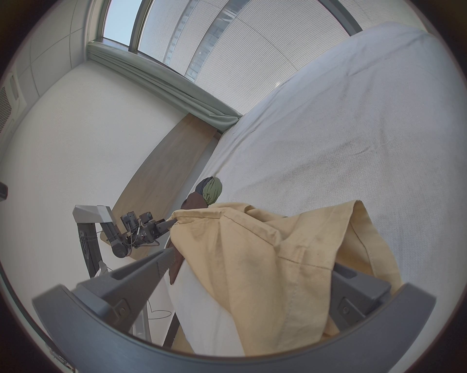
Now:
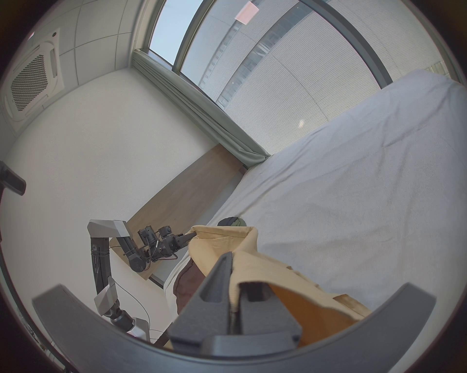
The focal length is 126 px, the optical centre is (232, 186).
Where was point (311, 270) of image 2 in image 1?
[279, 202]
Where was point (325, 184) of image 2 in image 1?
[290, 121]
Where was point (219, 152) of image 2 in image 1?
[190, 122]
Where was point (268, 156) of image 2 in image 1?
[241, 116]
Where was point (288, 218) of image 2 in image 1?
[256, 161]
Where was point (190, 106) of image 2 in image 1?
[153, 81]
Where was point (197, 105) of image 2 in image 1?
[159, 79]
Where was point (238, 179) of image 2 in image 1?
[214, 145]
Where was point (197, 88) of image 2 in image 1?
[160, 63]
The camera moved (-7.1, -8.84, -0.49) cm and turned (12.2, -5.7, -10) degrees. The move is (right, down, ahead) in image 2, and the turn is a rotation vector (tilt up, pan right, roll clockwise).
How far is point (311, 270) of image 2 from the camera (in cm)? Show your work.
Match in image 1: (279, 202)
Lens distortion: too large to triangulate
Depth ≈ 21.3 cm
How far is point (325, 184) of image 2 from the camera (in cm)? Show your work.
Match in image 1: (290, 121)
Lens distortion: too large to triangulate
Depth ≈ 37.0 cm
